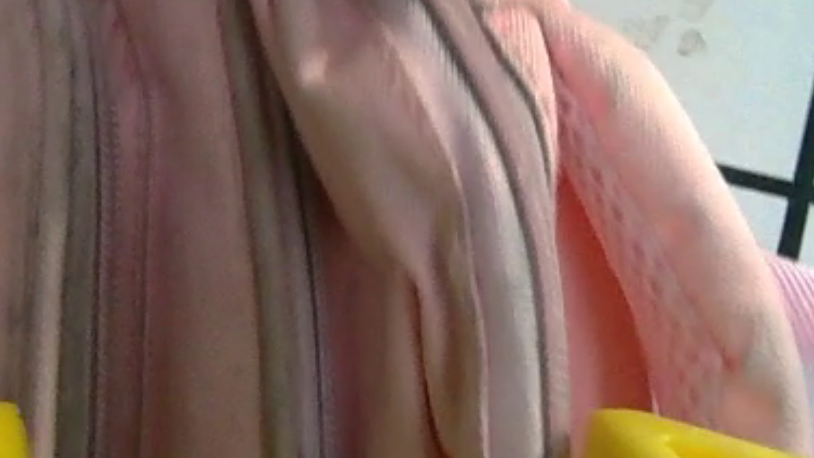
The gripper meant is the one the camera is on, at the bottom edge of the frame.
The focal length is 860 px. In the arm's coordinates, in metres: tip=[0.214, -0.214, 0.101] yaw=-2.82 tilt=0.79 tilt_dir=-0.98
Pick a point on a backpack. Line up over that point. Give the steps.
Backpack: pixel (191, 72)
Where the gripper would land: (323, 447)
Offset right in the image ≈ -0.022 m
Offset up in the image ≈ 0.052 m
Image right, in the arm's axes = (cos(yaw), sin(yaw)) = (cos(-2.82), sin(-2.82)) = (-0.949, -0.316)
Image up, in the arm's axes = (-sin(yaw), cos(yaw)) = (0.316, -0.949)
Move = offset right * image right + offset up * image up = -0.022 * (-0.949, -0.316) + 0.052 * (0.316, -0.949) = (0.037, -0.042) m
Goal = tip + move = (0.214, -0.214) + (0.037, -0.042) = (0.251, -0.256) m
Distance to move = sqrt(0.037^2 + (-0.042)^2) = 0.056 m
Lined up before the move (within 0.02 m)? 0.056 >= 0.02, so no
